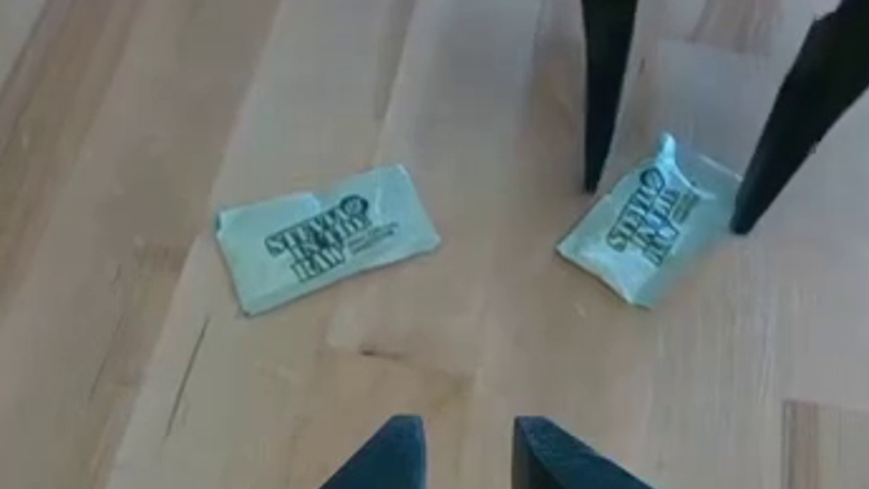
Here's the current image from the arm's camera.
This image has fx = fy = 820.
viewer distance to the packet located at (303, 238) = 24 cm.
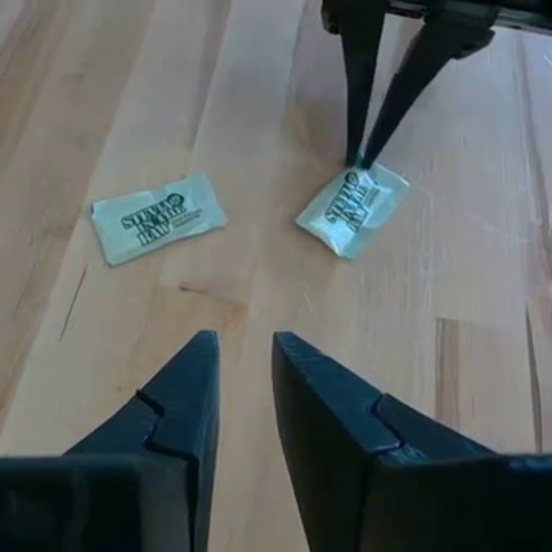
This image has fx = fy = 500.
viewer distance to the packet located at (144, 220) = 24 cm.
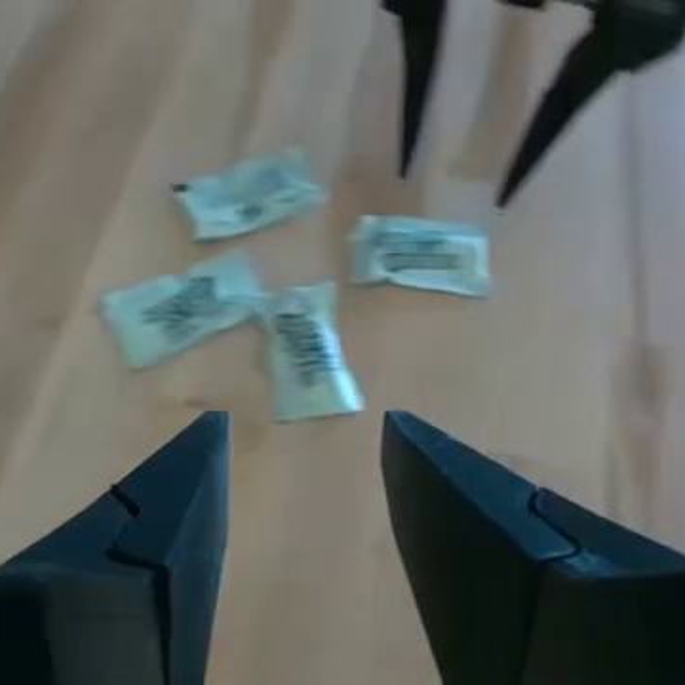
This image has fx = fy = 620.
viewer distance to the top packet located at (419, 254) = 27 cm.
